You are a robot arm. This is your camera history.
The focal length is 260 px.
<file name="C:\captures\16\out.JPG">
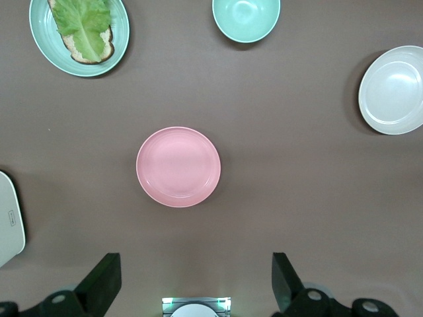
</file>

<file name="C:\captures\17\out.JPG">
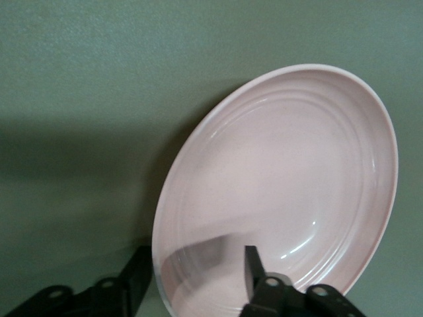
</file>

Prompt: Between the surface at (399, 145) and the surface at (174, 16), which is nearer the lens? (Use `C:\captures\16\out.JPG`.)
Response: surface at (174, 16)

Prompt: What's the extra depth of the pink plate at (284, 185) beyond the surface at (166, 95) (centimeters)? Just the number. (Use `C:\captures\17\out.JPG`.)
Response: 4.7

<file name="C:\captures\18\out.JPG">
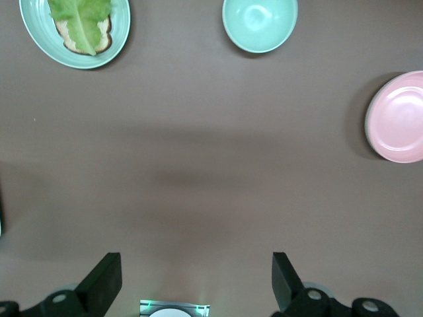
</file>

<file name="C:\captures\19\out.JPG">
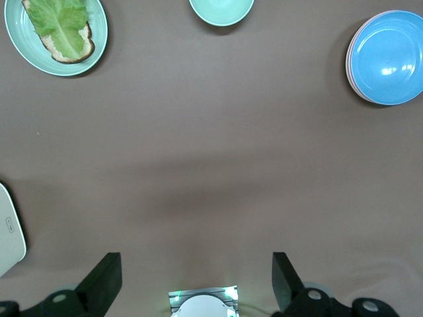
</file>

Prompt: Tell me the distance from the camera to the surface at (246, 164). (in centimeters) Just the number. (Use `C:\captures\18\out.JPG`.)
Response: 60.0

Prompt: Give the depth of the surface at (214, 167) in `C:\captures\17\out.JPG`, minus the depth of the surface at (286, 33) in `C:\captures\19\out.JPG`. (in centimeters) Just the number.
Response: -41.0

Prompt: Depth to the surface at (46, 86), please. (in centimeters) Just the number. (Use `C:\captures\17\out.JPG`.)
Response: 11.6

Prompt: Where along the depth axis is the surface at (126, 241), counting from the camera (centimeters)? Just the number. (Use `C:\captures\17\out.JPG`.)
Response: 14.9

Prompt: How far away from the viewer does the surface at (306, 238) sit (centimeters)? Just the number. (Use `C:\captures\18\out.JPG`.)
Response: 66.5

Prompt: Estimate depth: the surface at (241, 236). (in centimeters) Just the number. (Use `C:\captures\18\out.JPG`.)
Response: 65.7

